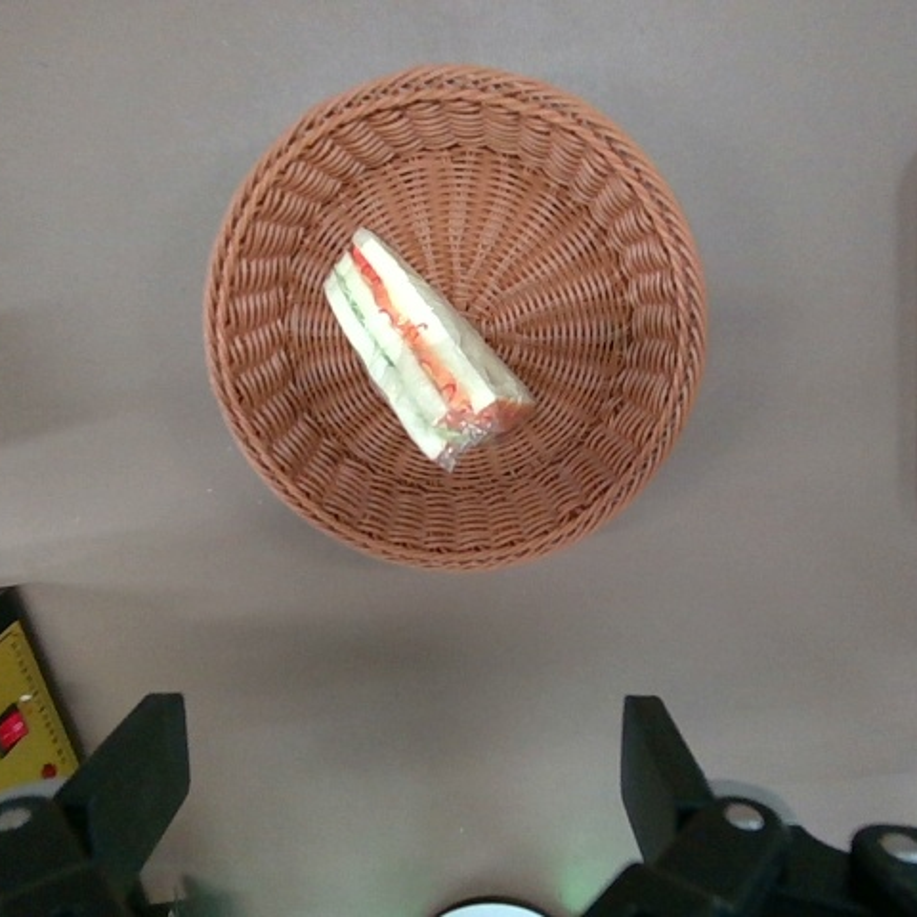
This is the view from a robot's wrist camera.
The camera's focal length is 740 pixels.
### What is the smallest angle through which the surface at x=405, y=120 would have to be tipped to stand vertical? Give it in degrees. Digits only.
25

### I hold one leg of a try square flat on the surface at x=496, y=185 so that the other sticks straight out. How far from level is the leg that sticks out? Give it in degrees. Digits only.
82

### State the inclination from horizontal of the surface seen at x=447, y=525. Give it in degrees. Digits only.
56

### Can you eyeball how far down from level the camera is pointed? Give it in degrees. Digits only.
71

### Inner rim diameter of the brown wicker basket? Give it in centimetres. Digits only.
27.2

